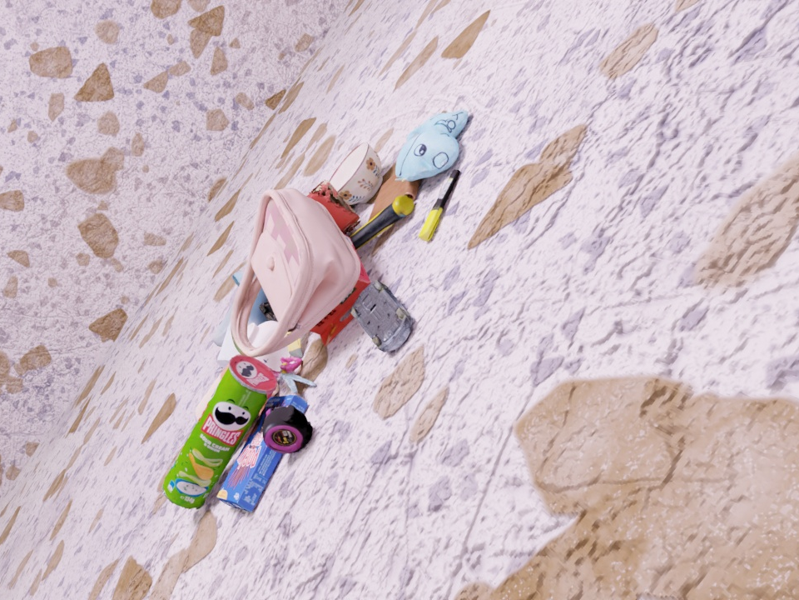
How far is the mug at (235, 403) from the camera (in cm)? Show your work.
Opposite edges: (263, 362), (219, 443)
Physical span parallel to the image plane ≈ 13.5 cm
Span in the image = √((263 − 219)² + (443 − 362)²) = 92 px
Focal length ≈ 760 px
Depth = focal length × physical span ÷ span in the image = 760 × 13.5 ÷ 92 = 111.5 cm
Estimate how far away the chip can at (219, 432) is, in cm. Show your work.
Opposite edges: (261, 361), (177, 506)
Physical span parallel to the image plane ≈ 23.0 cm
Span in the image = √((261 − 177)² + (506 − 361)²) = 168 px
Depth = focal length × physical span ÷ span in the image = 760 × 23.0 ÷ 168 = 104.0 cm
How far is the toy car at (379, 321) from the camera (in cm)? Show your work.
Opposite edges: (360, 294), (404, 343)
Physical span parallel to the image plane ≈ 8.0 cm
Span in the image = √((404 − 360)² + (343 − 294)²) = 66 px
Depth = focal length × physical span ÷ span in the image = 760 × 8.0 ÷ 66 = 92.1 cm
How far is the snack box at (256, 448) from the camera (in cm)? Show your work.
Opposite edges: (298, 395), (235, 507)
Physical span parallel to the image plane ≈ 16.9 cm
Span in the image = √((298 − 235)² + (507 − 395)²) = 129 px
Depth = focal length × physical span ÷ span in the image = 760 × 16.9 ÷ 129 = 99.6 cm
